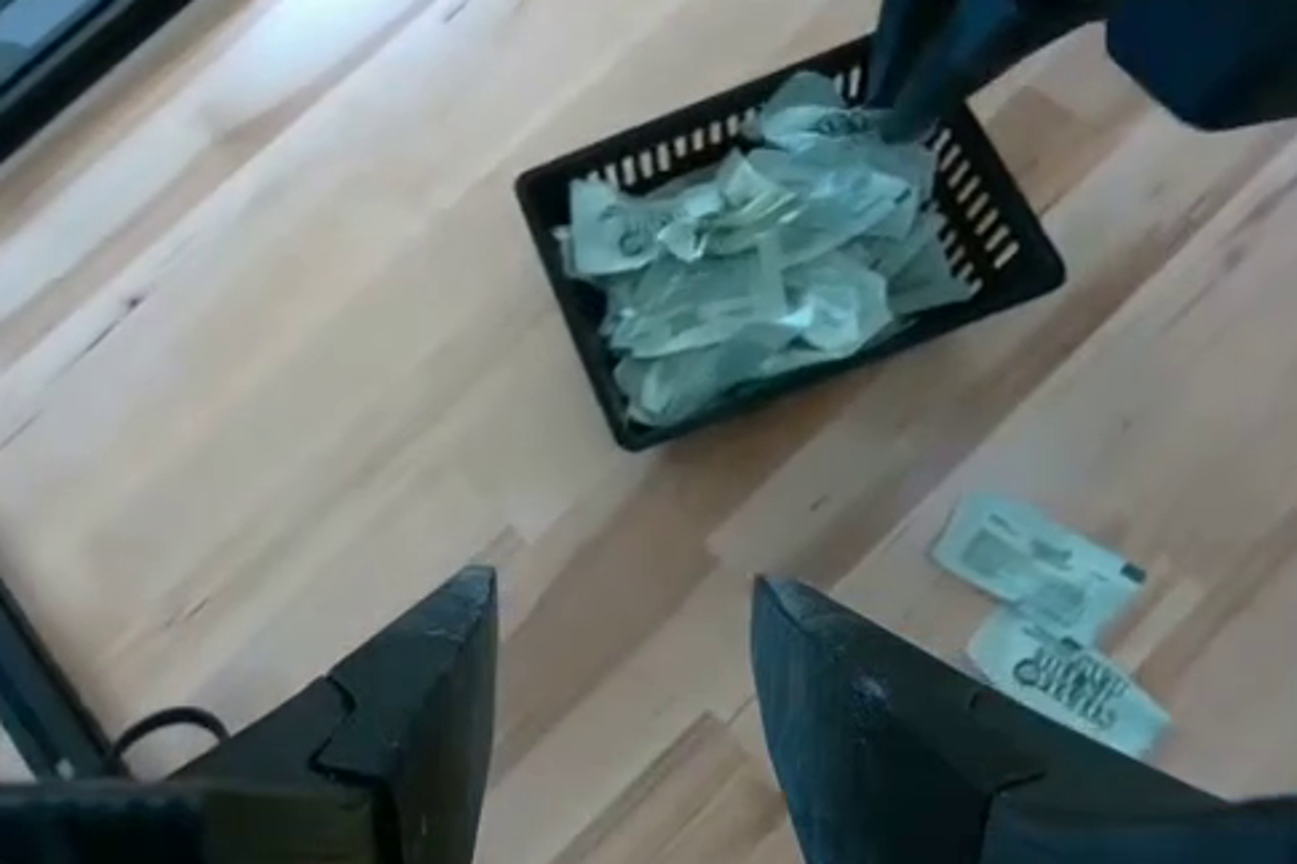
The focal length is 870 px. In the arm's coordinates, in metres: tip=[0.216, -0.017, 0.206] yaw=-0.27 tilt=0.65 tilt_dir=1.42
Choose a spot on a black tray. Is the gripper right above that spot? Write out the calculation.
Black tray: at (998, 247)
Spot straight below the gripper: (641, 693)
Error right in the image ≈ 0.127 m
Error up in the image ≈ 0.145 m
Image right, in the arm's axes = (cos(yaw), sin(yaw)) = (cos(-0.27), sin(-0.27)) = (0.964, -0.267)
Image up, in the arm's axes = (-sin(yaw), cos(yaw)) = (0.267, 0.964)
Move = error right * image right + error up * image up = 0.127 * (0.964, -0.267) + 0.145 * (0.267, 0.964) = (0.161, 0.106) m
New position = tip + move = (0.216, -0.017) + (0.161, 0.106) = (0.377, 0.089) m
Distance to move = sqrt(0.161^2 + 0.106^2) = 0.193 m
Lined up (within 0.02 m)? 0.193 >= 0.02, so no
